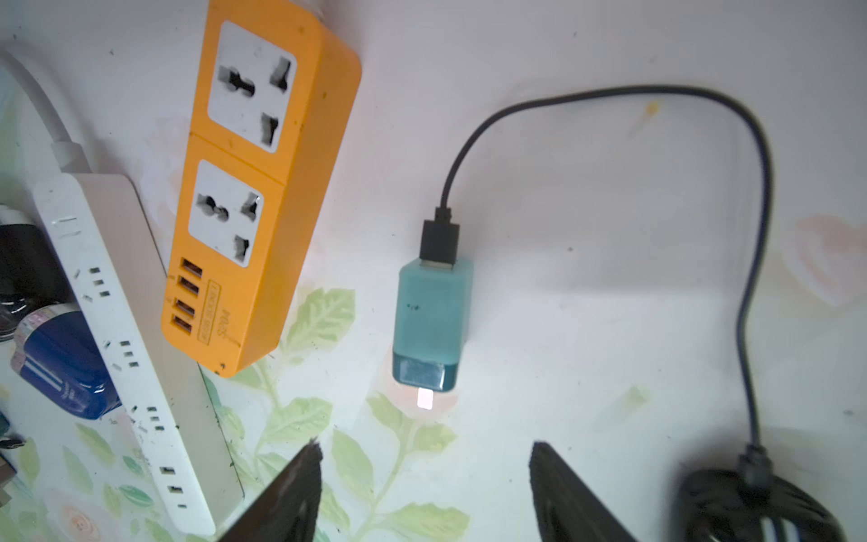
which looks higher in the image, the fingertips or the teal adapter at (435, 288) the teal adapter at (435, 288)
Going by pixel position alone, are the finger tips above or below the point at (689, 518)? above
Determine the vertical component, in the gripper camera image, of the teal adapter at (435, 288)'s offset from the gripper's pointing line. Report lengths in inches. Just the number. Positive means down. -1.3
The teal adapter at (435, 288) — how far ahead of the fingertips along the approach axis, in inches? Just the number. 1.6
